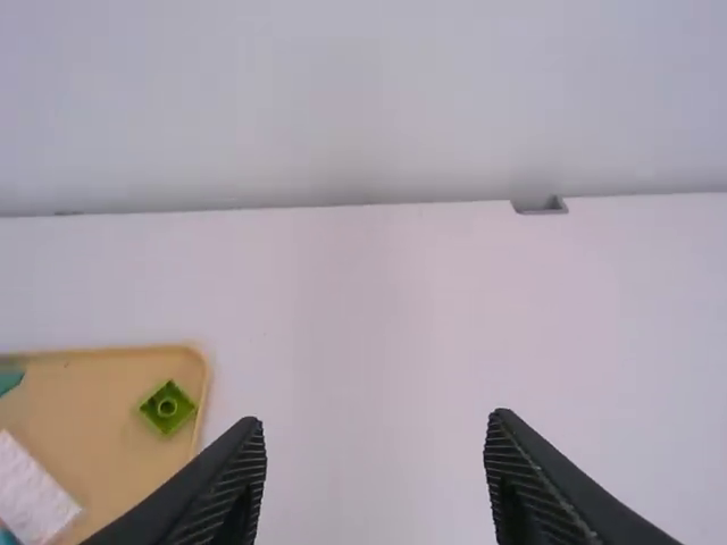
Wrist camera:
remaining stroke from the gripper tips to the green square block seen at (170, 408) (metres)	0.19
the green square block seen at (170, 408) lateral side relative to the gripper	left
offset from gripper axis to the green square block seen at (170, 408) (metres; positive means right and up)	(-0.16, -0.17)
